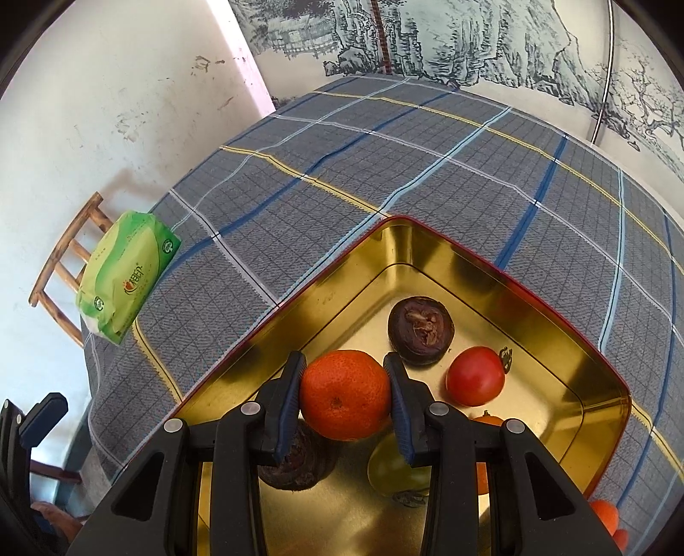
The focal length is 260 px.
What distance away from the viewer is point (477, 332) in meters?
0.145

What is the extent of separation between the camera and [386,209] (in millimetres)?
209

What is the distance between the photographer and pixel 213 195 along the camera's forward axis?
0.276 m

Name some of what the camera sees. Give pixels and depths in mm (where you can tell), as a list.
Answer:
- orange fruit (487, 421)
- gold-lined tin tray (568, 355)
- orange mandarin (345, 394): 94 mm
- checked tablecloth (384, 170): 236 mm

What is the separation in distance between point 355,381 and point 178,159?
38.36 inches

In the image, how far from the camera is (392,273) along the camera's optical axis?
17.2 cm

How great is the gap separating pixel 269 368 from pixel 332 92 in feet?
1.597

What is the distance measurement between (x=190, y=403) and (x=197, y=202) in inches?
10.30

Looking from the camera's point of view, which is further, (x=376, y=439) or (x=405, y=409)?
(x=376, y=439)

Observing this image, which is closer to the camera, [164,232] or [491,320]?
[491,320]

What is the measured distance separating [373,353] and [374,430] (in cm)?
6.3

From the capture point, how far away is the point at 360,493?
0.113 m

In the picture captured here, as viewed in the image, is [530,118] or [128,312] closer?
[128,312]

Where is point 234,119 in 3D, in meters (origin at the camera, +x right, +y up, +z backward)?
(-0.407, 0.636, -0.771)

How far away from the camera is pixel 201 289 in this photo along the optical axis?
0.662 feet

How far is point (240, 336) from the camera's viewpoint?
0.178m

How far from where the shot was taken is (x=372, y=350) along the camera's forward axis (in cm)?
15.5

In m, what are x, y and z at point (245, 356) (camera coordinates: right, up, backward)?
(-0.049, -0.034, -0.123)
